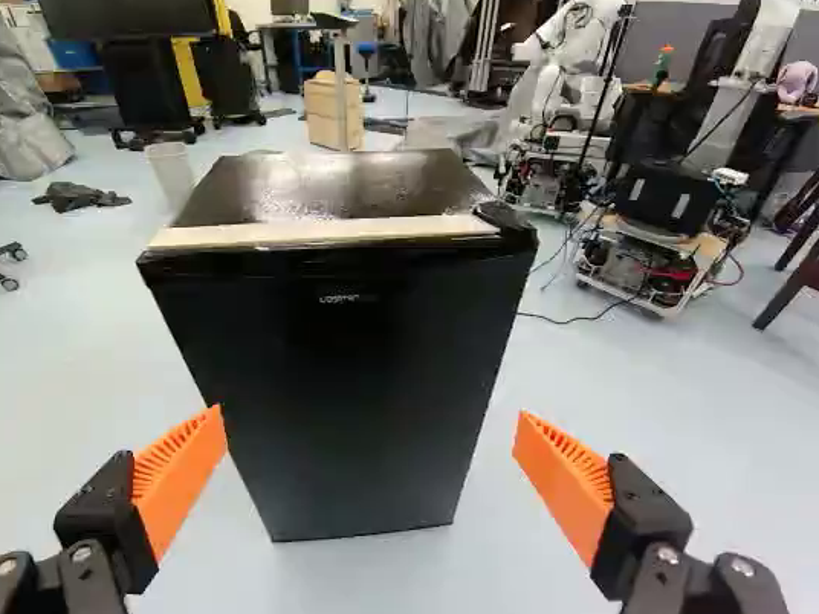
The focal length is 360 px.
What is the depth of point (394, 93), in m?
6.497
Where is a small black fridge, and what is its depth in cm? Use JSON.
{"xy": [333, 290], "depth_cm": 45.9}
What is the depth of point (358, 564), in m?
0.919
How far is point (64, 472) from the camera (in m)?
1.099
